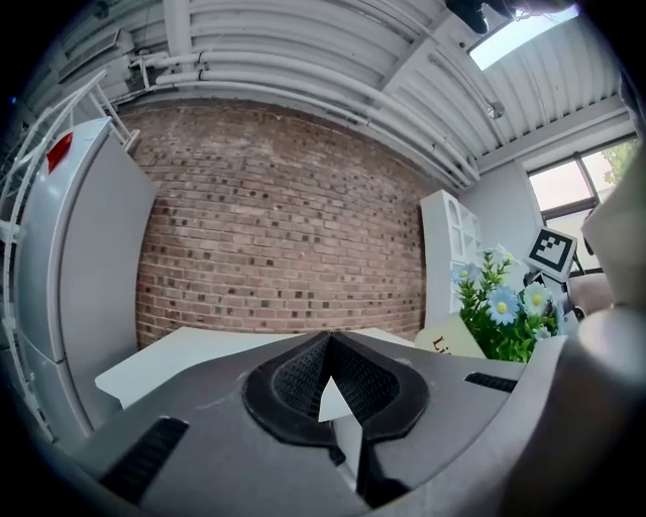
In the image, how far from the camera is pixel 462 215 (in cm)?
130.7

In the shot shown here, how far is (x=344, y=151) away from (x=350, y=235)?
75.3 cm

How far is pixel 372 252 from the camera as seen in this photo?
112.2 centimetres

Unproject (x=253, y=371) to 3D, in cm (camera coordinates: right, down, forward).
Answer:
(-3.3, 5.1, 5.6)

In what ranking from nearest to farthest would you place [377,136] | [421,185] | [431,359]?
[431,359] < [377,136] < [421,185]

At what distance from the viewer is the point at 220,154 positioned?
78.4 cm

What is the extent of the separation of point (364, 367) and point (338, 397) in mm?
429

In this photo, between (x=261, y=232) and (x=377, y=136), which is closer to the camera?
(x=261, y=232)

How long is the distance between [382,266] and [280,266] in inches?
29.49

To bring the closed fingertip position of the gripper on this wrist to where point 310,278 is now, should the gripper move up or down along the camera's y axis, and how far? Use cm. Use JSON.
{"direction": "down", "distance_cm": 7.0}

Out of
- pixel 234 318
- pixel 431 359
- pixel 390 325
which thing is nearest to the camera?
pixel 431 359

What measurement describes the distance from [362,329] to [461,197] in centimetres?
251.4

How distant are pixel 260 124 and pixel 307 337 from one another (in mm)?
1439

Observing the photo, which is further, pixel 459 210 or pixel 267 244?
pixel 459 210

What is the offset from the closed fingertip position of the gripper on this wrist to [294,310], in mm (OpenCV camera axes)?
(-200, 257, 759)

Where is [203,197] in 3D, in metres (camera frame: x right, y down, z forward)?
(-0.739, -0.365, 0.736)

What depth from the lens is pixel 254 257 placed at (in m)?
0.82

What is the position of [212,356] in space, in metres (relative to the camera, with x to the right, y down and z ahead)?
(-0.434, 0.377, 0.442)

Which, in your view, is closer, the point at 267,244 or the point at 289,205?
the point at 267,244

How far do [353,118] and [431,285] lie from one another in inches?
64.62

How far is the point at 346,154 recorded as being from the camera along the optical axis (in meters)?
1.15

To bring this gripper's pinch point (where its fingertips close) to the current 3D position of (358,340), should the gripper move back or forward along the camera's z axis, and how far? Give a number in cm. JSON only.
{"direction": "back", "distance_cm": 2.0}

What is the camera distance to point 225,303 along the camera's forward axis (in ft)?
2.41

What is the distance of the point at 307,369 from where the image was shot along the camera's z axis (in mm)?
77

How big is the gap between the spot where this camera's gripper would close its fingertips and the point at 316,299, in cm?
84.4

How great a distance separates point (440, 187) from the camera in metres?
1.71

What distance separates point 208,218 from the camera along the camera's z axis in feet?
2.43
